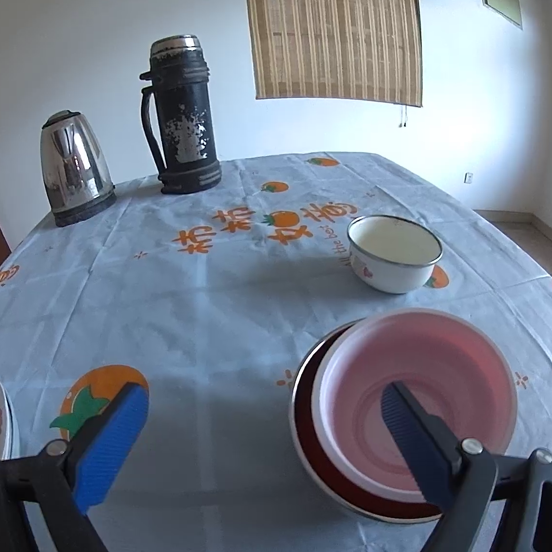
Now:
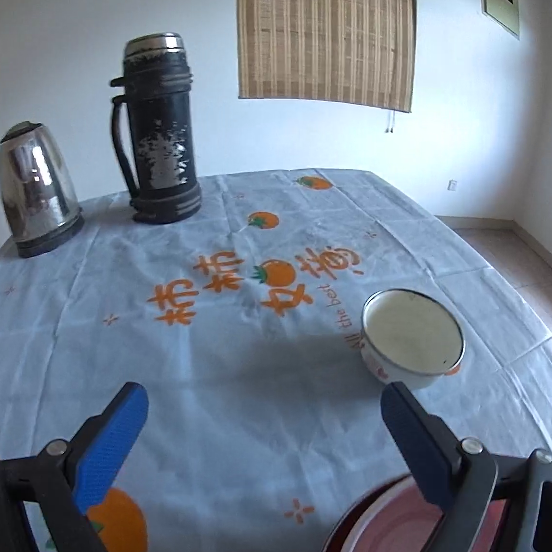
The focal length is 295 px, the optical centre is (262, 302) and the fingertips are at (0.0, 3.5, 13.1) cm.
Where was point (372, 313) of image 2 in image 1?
[359, 232]
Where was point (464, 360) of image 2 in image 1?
[452, 279]
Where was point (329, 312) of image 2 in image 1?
[327, 242]
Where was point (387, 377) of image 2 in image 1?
[372, 276]
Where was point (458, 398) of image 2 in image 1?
[447, 306]
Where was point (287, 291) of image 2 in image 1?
[291, 229]
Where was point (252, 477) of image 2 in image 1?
[250, 352]
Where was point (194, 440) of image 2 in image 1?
[202, 327]
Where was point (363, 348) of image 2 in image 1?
[350, 255]
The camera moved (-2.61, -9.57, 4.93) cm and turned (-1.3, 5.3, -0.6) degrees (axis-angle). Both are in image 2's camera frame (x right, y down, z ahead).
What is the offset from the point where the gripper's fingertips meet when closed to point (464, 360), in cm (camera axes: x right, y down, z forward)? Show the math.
Match in image 1: (452, 279)
Lens distortion: too large to triangulate
Depth by eye ≈ 26.9 cm
Right of the camera ≈ 22.5 cm
Down from the camera ≈ 6.5 cm
Offset = (right, down, depth) - fingertips = (22.5, 6.5, 26.9) - (0.0, 3.5, 13.1) = (22.5, 3.0, 13.8) cm
Between the fingers? no
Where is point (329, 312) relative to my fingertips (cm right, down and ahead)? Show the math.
Match in image 1: (327, 242)
Lens distortion: small
Corrected for the turn = (327, 242) rotated by (1.3, -5.3, 0.6) degrees = (300, 237)
Disparity in y = 237 - 312 = -75 px
Pixels from centre = 237 - 302 = -65 px
Depth = (focal length · move down - pixels from centre · move ahead) / disparity = (295 · (-9.57) - (-65) · 4.93) / (-75) = (-2823.15 - (-320.45)) / (-75) = -2502.7 / (-75) = 33.4 cm
Right of the camera ≈ 7.7 cm
Down from the camera ≈ 1.2 cm
Offset = (right, down, depth) - fingertips = (7.7, 1.2, 33.4) - (0.0, 3.5, 13.1) = (7.7, -2.3, 20.3) cm
Between the fingers? no
